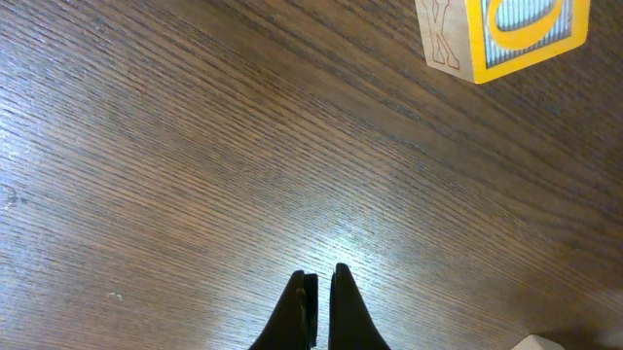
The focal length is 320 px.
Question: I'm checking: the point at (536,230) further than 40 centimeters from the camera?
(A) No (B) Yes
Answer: A

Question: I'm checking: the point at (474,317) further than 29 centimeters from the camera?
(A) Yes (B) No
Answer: B

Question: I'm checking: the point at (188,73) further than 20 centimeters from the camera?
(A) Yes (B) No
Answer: B

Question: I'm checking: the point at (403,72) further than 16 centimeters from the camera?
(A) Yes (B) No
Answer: B

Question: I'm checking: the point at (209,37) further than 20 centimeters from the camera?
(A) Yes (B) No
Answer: B

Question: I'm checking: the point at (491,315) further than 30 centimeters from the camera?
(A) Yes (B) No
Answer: B

